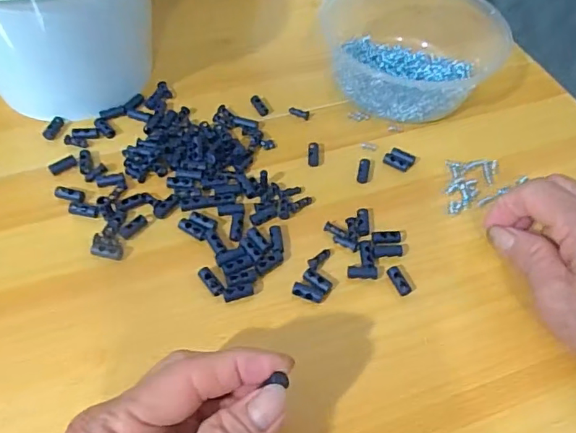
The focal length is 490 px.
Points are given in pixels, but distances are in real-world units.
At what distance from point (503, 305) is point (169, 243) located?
210mm

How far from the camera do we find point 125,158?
1.141 ft

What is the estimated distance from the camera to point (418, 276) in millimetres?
309

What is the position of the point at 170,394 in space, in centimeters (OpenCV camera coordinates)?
(-4.6, 7.0, 19.4)

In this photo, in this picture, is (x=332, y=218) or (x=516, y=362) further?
(x=332, y=218)

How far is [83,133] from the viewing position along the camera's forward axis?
1.193 feet

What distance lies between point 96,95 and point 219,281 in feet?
0.603

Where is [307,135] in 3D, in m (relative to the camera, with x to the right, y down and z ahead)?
(0.015, -0.062, 0.378)

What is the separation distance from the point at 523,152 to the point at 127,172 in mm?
298

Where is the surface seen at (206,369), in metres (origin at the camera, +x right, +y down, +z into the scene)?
(-0.033, 0.062, 0.199)

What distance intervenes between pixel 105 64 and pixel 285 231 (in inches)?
7.25

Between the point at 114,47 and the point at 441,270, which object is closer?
the point at 441,270

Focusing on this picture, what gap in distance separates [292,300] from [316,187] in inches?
3.53

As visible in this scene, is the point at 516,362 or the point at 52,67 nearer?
the point at 516,362

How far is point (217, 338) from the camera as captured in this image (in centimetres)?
28.1

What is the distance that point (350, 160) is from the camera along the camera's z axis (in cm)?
36.0

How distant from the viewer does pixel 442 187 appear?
352 millimetres

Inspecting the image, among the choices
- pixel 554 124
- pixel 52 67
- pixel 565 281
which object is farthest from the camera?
pixel 554 124

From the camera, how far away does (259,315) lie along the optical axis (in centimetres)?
29.0

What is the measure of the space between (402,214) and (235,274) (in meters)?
0.121

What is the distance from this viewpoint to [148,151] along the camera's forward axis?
1.155ft

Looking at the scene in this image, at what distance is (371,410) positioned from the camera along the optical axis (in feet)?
0.846

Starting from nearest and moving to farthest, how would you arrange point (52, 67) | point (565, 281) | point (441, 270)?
point (565, 281) < point (441, 270) < point (52, 67)
